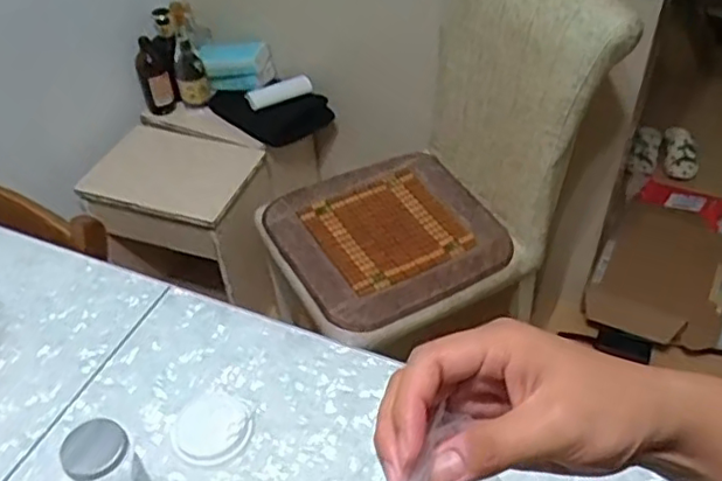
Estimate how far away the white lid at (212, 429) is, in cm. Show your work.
Edge pixels: (169, 429), (253, 429)
True size: about 9.3 cm
Size in pixels = 253 - 169 = 84 px
Focal length: about 700 px
Distance from the camera = focal length * true size / size in pixels = 700 * 9.3 / 84 = 77.5 cm
